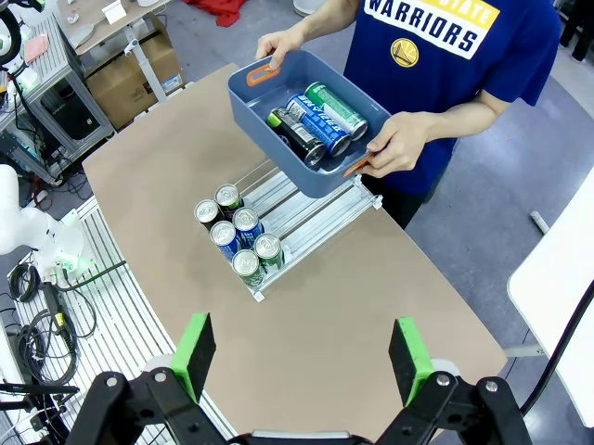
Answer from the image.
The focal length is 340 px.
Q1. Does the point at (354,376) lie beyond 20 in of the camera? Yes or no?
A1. yes

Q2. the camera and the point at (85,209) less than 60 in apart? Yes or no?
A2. yes

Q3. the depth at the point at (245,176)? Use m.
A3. roughly 0.850 m

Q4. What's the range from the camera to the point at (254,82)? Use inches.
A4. roughly 23.6 in

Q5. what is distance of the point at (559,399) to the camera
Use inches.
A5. roughly 52.9 in

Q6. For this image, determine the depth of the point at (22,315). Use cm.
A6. roughly 85.4 cm

